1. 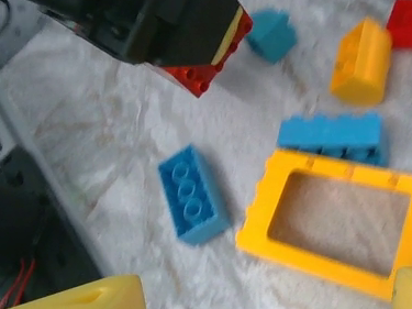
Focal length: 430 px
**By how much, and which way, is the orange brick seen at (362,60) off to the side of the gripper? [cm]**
6.2 cm right

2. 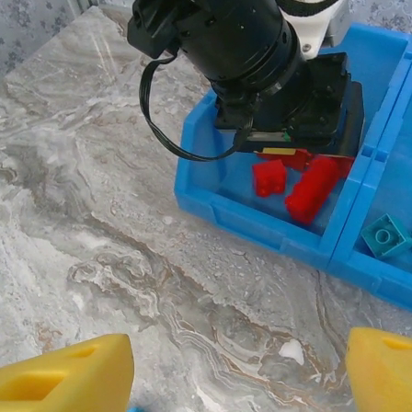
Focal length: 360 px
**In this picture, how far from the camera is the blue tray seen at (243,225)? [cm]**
32.3 cm

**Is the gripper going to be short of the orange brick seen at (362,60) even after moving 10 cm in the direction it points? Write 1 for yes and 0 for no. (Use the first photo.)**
1

